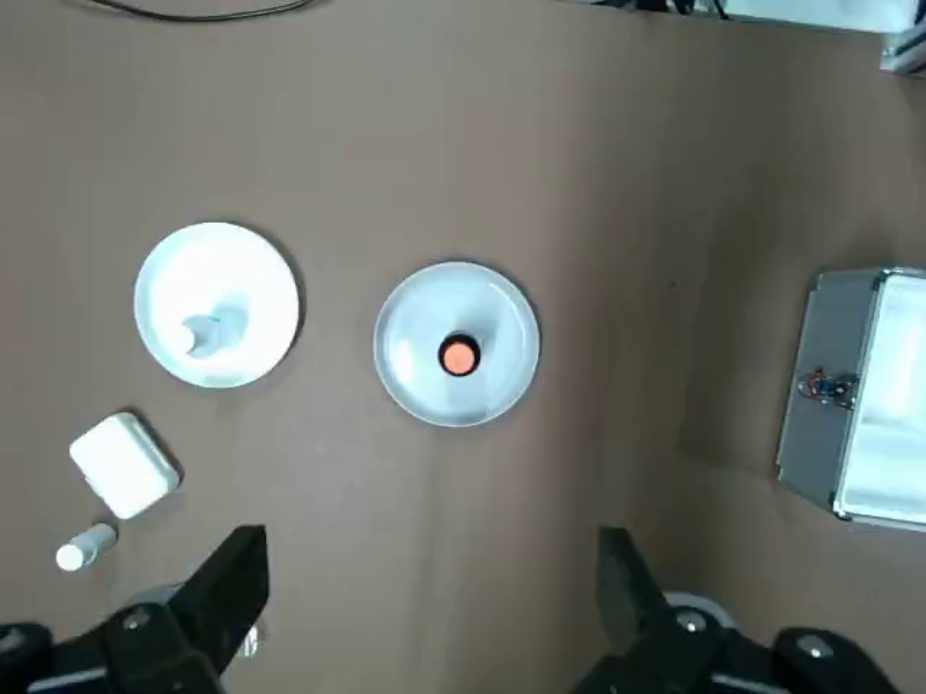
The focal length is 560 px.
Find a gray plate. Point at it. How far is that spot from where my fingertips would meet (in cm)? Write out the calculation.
Where the fingertips would meet: at (435, 537), depth ≈ 15.6 cm
Gray plate: at (492, 398), depth ≈ 64.2 cm
Ahead = object depth - fingertip depth = 64.2 - 15.6 = 48.6 cm
Right of the fingertips ≈ 3.9 cm
Down from the fingertips ≈ -0.1 cm
Straight-line distance = √(ahead² + right² + down²) = √(48.6² + 3.9² + (-0.1)²) = 48.8 cm
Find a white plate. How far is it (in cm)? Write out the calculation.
Position in the image: (262, 282)
Edges: (156, 245), (277, 365)
Size in the image = √((277 - 156)² + (365 - 245)²) = 170 px
True size ≈ 18.8 cm
Depth = focal length × true size / size in the image = 560 × 18.8 / 170 = 61.9 cm
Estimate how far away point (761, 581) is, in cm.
67.1
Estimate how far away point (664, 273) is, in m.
0.640
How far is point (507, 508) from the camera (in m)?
0.663
